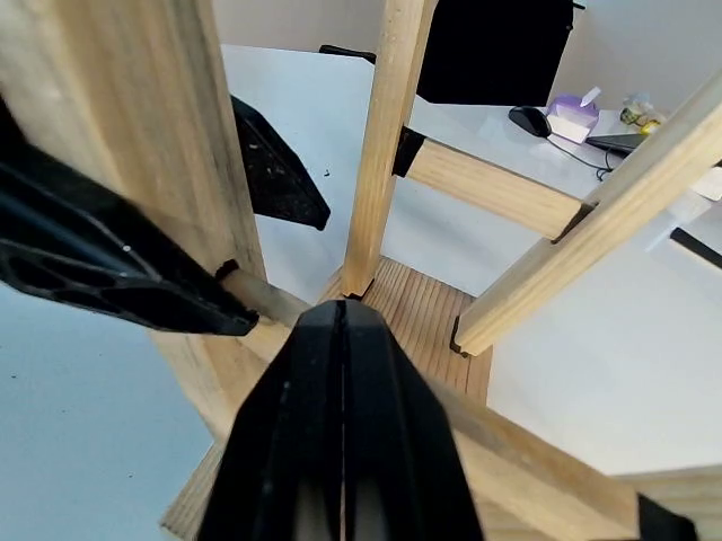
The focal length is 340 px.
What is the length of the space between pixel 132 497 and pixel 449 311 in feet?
0.809

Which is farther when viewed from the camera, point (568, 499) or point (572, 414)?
point (572, 414)

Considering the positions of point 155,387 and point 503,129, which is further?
point 503,129

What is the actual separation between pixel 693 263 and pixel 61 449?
71.4 centimetres

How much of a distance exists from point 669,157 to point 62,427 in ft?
1.036

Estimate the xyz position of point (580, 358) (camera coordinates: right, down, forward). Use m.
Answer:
(0.202, 0.061, 0.301)

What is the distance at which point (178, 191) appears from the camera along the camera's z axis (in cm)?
8.5

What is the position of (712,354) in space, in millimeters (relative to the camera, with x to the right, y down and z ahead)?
(372, 67, 348)

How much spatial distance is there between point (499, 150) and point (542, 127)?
0.593 ft

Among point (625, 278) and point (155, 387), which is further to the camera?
point (625, 278)

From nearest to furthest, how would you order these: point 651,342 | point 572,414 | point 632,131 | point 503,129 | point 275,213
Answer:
point 275,213 < point 572,414 < point 651,342 < point 503,129 < point 632,131

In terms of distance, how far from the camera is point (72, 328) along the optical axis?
0.217m

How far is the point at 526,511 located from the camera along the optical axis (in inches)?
3.50

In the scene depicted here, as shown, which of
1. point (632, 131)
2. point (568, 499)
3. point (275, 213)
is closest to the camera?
point (568, 499)

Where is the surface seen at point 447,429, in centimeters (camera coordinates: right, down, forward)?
(1.8, 2.6, 6.2)

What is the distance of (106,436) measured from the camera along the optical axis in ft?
0.598

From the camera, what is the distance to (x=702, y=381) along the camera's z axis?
1.041 feet

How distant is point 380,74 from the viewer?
175mm

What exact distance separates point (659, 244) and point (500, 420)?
57.7 centimetres

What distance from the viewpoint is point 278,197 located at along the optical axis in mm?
132

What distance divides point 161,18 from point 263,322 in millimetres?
72

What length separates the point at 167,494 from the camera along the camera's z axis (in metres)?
0.171

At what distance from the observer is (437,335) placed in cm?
27.4
